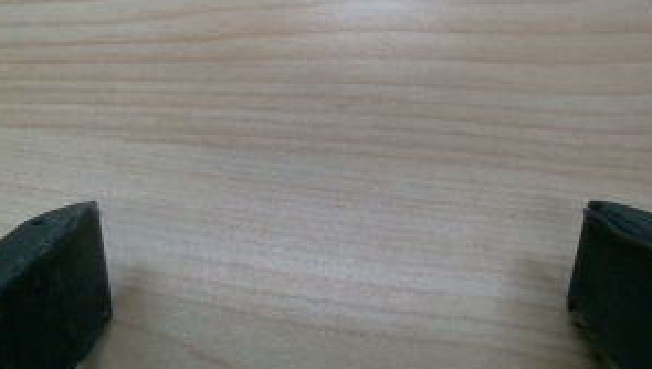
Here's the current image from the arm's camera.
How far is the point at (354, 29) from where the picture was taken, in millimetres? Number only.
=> 131
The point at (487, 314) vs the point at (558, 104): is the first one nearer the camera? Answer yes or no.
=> yes
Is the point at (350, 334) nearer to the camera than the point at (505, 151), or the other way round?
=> point at (350, 334)
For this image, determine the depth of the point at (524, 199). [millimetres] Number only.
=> 110
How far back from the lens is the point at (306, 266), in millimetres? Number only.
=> 100
